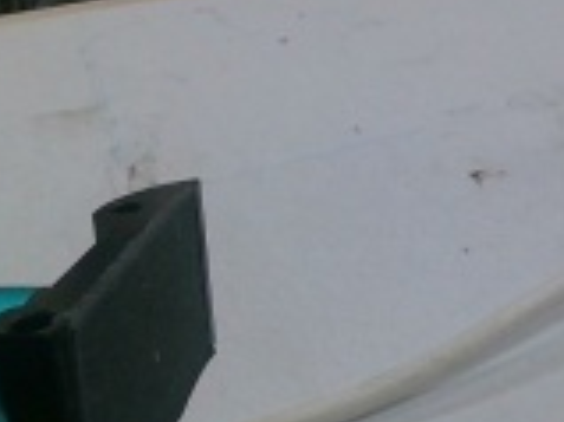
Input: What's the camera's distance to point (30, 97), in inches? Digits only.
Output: 14.4
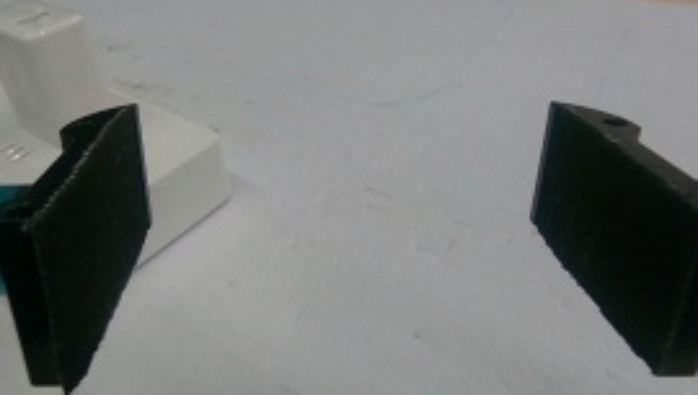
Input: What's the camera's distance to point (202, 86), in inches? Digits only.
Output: 12.6
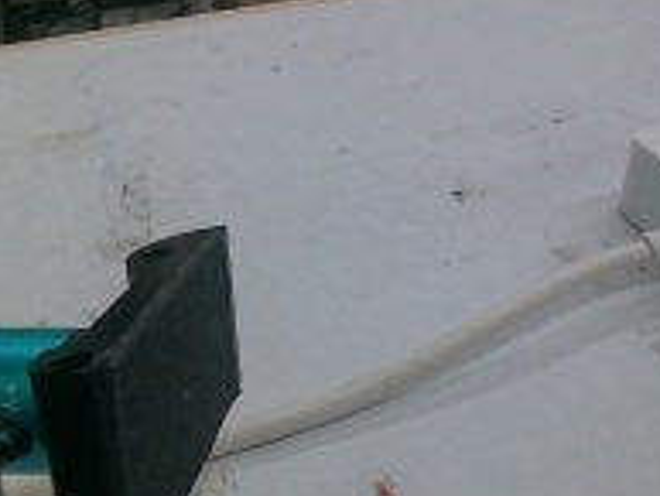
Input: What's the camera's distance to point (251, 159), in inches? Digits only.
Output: 12.3
